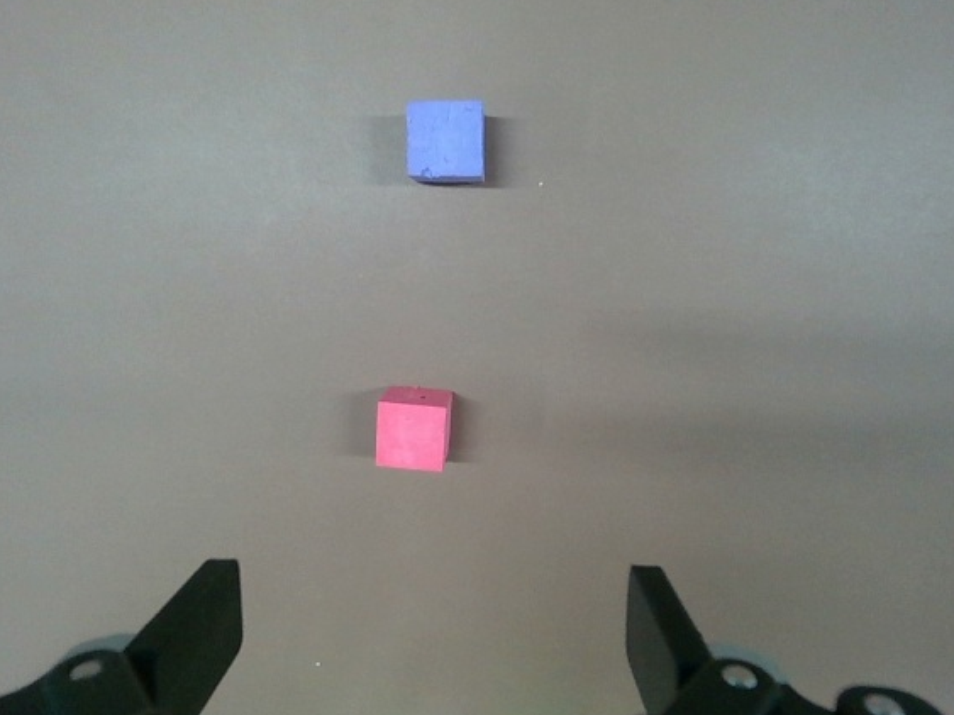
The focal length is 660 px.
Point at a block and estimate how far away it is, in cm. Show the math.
Position in the image: (446, 131)
Opposite edges: (445, 100), (445, 183)
Span in the image = 183 - 100 = 83 px
Real span ≈ 6.5 cm
Depth = focal length * real span / span in the image = 660 * 6.5 / 83 = 51.7 cm
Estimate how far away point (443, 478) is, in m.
0.64
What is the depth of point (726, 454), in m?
0.62
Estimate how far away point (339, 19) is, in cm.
57.0
